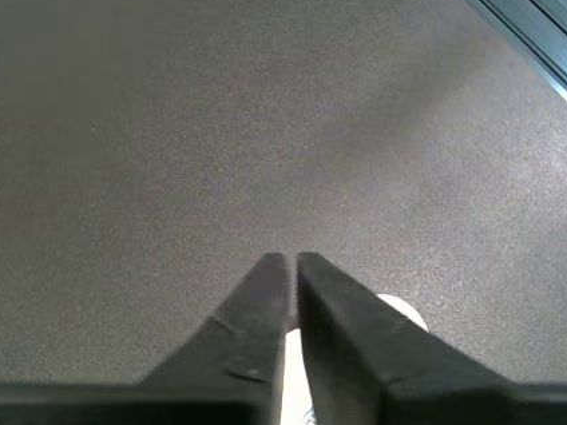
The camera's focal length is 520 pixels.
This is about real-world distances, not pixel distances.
I'd like to know the distance between the spot at x=555, y=263 and the spot at x=532, y=124. Answer: 0.118 m.
Verify: the spot at x=245, y=102 has smaller depth from the camera than the spot at x=87, y=342. Write 1 for yes and 0 for no. Answer: 0
Give me the depth of the spot at x=281, y=128. Answer: 0.405 m.
